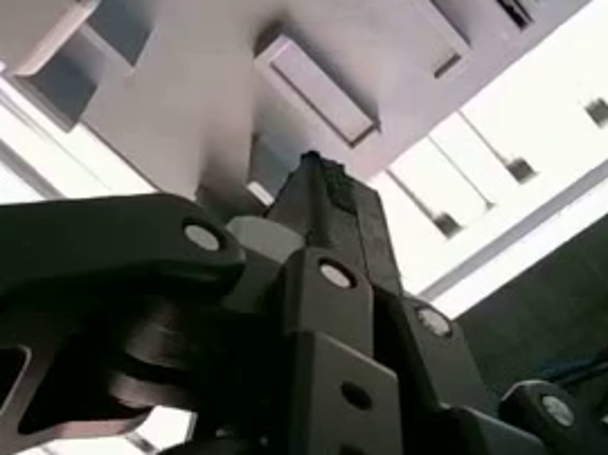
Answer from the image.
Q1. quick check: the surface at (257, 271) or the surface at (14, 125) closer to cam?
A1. The surface at (257, 271).

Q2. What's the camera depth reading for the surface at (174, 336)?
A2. 112 mm.

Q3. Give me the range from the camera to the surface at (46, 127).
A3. 379 mm.

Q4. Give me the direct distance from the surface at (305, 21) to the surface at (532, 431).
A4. 261 mm.

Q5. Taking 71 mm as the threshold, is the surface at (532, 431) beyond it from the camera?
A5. Yes.

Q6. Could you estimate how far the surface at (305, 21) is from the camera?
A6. 350 mm.

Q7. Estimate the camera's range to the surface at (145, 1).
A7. 346 mm.

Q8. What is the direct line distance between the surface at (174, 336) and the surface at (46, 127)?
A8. 289 mm.

